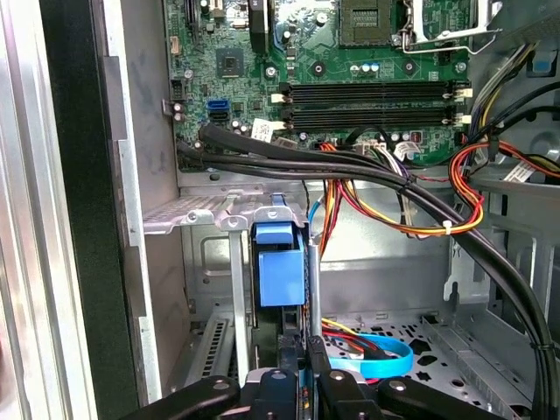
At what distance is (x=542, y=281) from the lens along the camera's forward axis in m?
0.215

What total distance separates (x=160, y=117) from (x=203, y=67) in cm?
5.6

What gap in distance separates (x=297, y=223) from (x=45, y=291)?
0.287m

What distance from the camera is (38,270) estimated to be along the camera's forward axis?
0.317m

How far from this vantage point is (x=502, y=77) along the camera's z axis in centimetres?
27.2

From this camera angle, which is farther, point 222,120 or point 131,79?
point 222,120

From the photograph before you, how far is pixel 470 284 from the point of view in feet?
0.886

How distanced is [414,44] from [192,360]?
0.979ft

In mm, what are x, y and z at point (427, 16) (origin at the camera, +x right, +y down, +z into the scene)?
(118, -159, 275)

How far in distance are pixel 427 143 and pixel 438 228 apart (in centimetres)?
10.5

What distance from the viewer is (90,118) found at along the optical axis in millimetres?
131

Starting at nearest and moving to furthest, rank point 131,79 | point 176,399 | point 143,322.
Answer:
point 176,399 < point 143,322 < point 131,79

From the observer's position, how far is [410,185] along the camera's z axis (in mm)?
234

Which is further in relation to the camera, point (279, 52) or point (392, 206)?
point (392, 206)

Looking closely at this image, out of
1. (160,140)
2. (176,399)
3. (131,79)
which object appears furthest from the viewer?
(160,140)

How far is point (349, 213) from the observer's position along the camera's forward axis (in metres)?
0.319

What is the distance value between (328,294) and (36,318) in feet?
0.913

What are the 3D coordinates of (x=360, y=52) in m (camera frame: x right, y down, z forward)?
(0.065, -0.131, 0.279)

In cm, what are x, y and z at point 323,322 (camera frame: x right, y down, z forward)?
(2.7, 6.9, 22.0)

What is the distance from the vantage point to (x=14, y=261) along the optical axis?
0.314m

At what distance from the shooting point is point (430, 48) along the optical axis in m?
0.279

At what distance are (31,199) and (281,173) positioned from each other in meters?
0.239

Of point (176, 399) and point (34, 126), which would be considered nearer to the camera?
point (176, 399)
